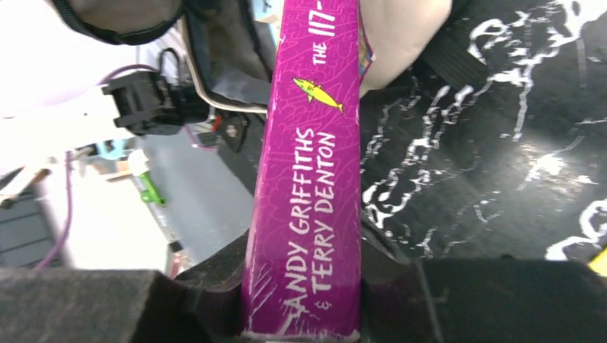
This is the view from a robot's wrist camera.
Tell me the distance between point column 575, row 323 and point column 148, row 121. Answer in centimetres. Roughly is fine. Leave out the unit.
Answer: 46
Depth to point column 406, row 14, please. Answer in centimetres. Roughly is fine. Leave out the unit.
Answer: 22
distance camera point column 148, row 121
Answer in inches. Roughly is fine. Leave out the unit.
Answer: 16
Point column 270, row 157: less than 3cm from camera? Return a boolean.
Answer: false
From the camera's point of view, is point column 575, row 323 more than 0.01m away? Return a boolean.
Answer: true
